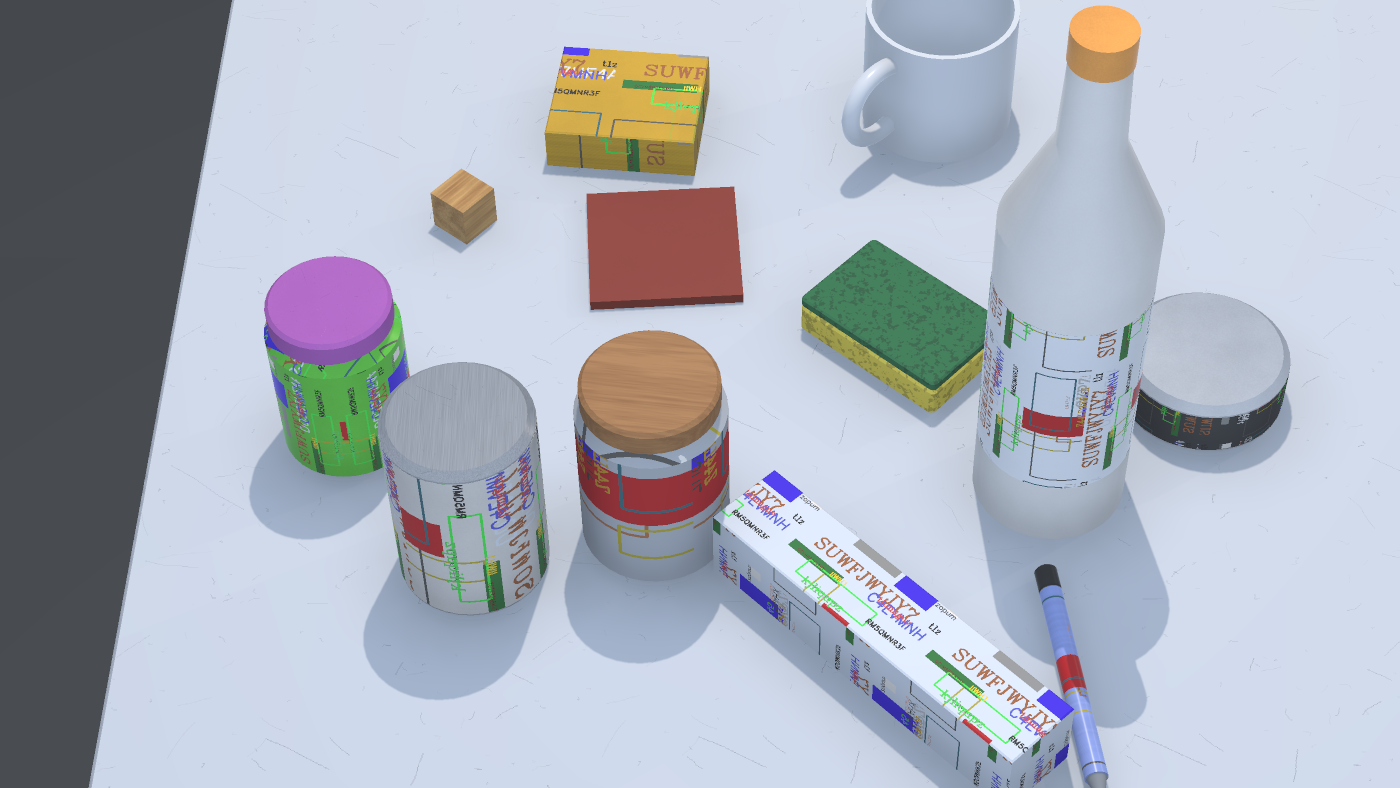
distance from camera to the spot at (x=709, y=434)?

1.26 m

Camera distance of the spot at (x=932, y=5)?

1.53 m

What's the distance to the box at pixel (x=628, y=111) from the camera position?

1.50 m

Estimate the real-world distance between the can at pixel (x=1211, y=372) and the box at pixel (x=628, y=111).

0.36 m

